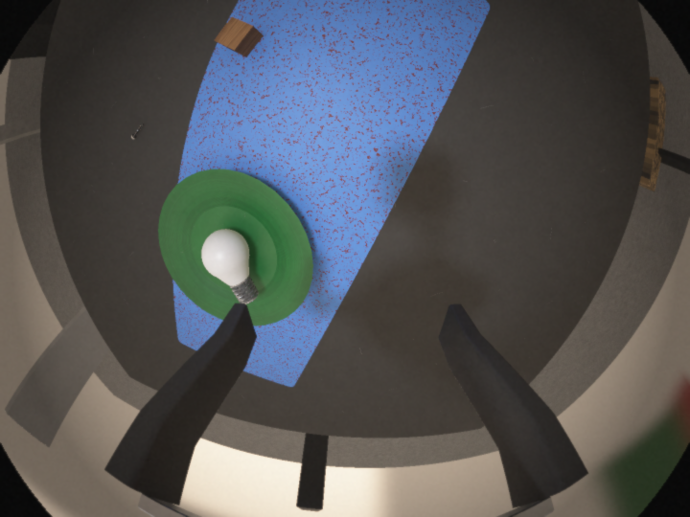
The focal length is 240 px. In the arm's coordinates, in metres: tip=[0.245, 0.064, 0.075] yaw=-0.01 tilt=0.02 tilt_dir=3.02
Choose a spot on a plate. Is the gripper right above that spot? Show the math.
Plate: pixel (263, 233)
Going straight down, the gripper lands at: (351, 218)
Offset right in the image ≈ -0.092 m
Offset up in the image ≈ -0.014 m
Image right, in the arm's axes = (cos(yaw), sin(yaw)) = (cos(-0.01), sin(-0.01)) = (1.000, -0.010)
Image up, in the arm's axes = (-sin(yaw), cos(yaw)) = (0.010, 1.000)
Move = offset right × image right + offset up × image up = -0.092 × (1.000, -0.010) + (-0.014) × (0.010, 1.000) = (-0.092, -0.013) m
Target = tip + move = (0.245, 0.064) + (-0.092, -0.013) = (0.153, 0.051) m
Length of the move = √((-0.092)² + (-0.013)²) = 0.093 m
Lined up (within 0.02 m)? 0.093 ≥ 0.02, so no
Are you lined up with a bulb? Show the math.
Bulb: pixel (230, 262)
Going straight down, the gripper lands at: (351, 218)
Offset right in the image ≈ -0.112 m
Offset up in the image ≈ -0.024 m
Image right, in the arm's axes = (cos(yaw), sin(yaw)) = (cos(-0.01), sin(-0.01)) = (1.000, -0.010)
Image up, in the arm's axes = (-sin(yaw), cos(yaw)) = (0.010, 1.000)
Move = offset right × image right + offset up × image up = -0.112 × (1.000, -0.010) + (-0.024) × (0.010, 1.000) = (-0.112, -0.023) m
Target = tip + move = (0.245, 0.064) + (-0.112, -0.023) = (0.133, 0.041) m
Length of the move = √((-0.112)² + (-0.023)²) = 0.114 m
Lined up (within 0.02 m)? 0.114 ≥ 0.02, so no
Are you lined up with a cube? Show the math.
Cube: pixel (239, 36)
Going straight down, the gripper lands at: (351, 218)
Offset right in the image ≈ -0.093 m
Offset up in the image ≈ 0.181 m
Image right, in the arm's axes = (cos(yaw), sin(yaw)) = (cos(-0.01), sin(-0.01)) = (1.000, -0.010)
Image up, in the arm's axes = (-sin(yaw), cos(yaw)) = (0.010, 1.000)
Move = offset right × image right + offset up × image up = -0.093 × (1.000, -0.010) + 0.181 × (0.010, 1.000) = (-0.091, 0.182) m
Target = tip + move = (0.245, 0.064) + (-0.091, 0.182) = (0.154, 0.246) m
Length of the move = √((-0.091)² + 0.182²) = 0.203 m
Lined up (within 0.02 m)? 0.203 ≥ 0.02, so no
